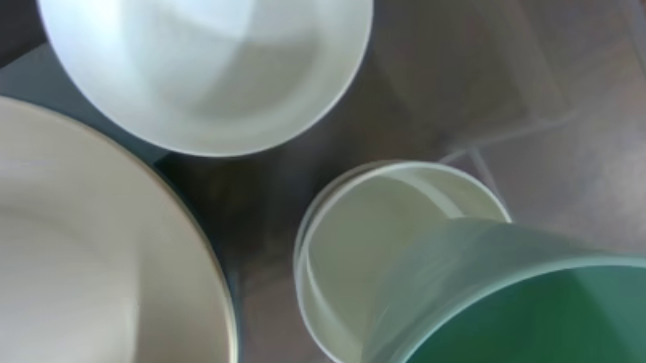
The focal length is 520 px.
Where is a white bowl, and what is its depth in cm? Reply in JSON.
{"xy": [208, 29], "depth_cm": 23.1}
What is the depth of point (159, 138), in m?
0.20
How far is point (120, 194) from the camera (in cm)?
21.4
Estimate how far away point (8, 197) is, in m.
0.22
